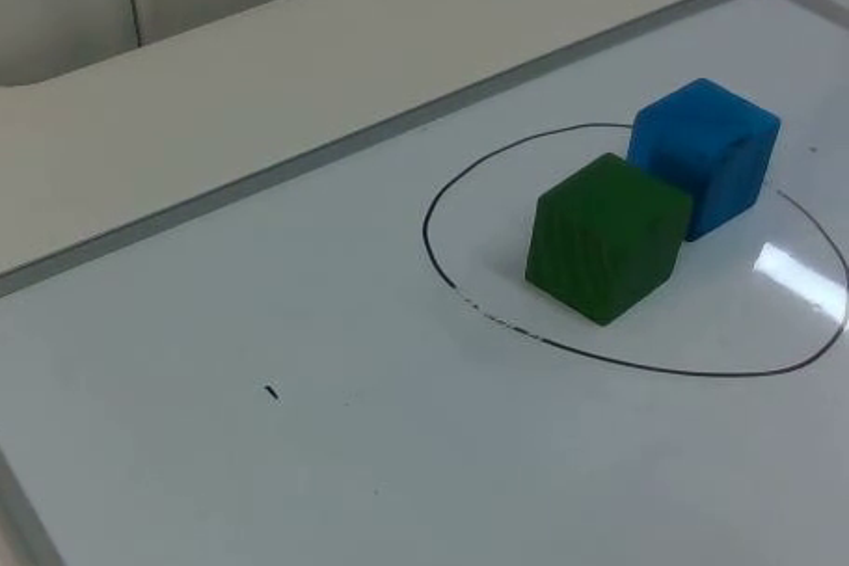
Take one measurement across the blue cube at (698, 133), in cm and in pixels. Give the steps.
True span ≈ 7.0 cm
Edge pixels: (670, 95), (751, 204)
Span in the image = √((751 - 670)² + (204 - 95)²) = 136 px
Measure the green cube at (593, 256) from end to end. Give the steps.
True span ≈ 6.8 cm
Edge pixels: (567, 305), (640, 171)
Span in the image = √((640 - 567)² + (305 - 171)²) = 153 px
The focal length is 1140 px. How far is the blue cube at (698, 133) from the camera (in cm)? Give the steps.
Depth = focal length × true span / span in the image = 1140 × 7.0 / 136 = 58.7 cm
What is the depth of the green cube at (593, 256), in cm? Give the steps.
Depth = focal length × true span / span in the image = 1140 × 6.8 / 153 = 50.7 cm
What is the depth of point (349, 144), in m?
0.652
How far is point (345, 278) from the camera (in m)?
0.578
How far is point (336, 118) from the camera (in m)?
0.673
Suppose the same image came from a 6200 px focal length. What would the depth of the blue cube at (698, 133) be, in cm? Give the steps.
Depth = focal length × true span / span in the image = 6200 × 7.0 / 136 = 319.1 cm
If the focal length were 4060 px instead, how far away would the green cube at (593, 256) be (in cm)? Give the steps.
Depth = focal length × true span / span in the image = 4060 × 6.8 / 153 = 180.4 cm
